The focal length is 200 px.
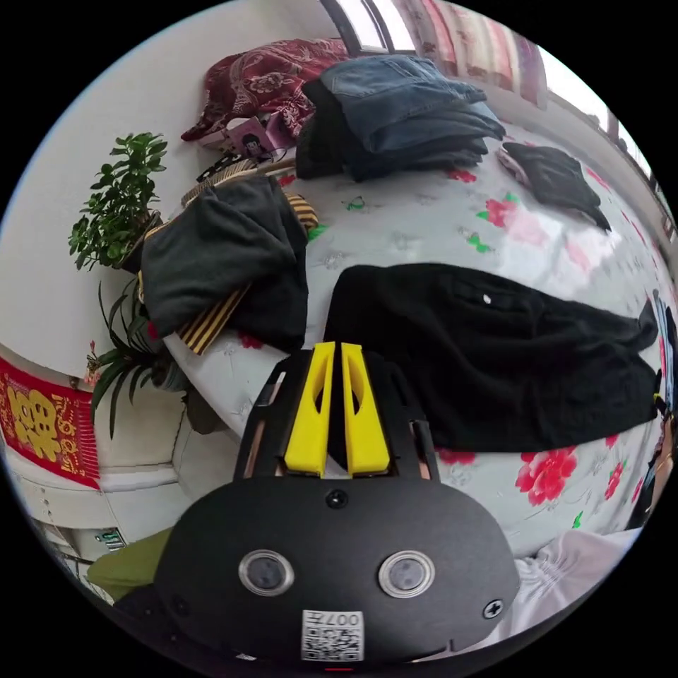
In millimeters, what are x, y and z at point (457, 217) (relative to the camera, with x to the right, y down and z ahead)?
(208, -228, 277)

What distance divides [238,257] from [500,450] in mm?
409

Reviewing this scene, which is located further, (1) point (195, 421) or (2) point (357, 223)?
(1) point (195, 421)

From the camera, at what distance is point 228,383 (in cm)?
28.4

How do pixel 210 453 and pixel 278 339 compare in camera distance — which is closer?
pixel 278 339

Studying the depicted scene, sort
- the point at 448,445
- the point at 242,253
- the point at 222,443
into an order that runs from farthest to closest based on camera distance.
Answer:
the point at 222,443, the point at 242,253, the point at 448,445

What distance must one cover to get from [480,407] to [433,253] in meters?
0.226

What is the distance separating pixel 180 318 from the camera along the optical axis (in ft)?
0.749

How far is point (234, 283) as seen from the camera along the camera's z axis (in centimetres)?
23.7

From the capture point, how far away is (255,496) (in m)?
0.045

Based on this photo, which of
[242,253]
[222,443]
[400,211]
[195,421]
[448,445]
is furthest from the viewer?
[222,443]

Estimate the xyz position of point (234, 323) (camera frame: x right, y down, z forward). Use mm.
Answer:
(-172, -35, 290)

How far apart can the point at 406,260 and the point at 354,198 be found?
200mm

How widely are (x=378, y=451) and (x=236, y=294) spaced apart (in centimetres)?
28.9

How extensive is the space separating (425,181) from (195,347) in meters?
0.552

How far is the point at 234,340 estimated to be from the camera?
30.4 centimetres

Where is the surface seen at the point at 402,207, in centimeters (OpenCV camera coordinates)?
(11.4, -25.4, 30.8)

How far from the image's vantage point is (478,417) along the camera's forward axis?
188mm

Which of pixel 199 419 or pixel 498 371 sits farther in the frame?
pixel 199 419

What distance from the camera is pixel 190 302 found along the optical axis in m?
0.226

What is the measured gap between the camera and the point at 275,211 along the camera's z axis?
236 millimetres

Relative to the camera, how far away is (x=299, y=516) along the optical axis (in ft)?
0.135

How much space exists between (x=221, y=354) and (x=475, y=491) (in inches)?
16.58
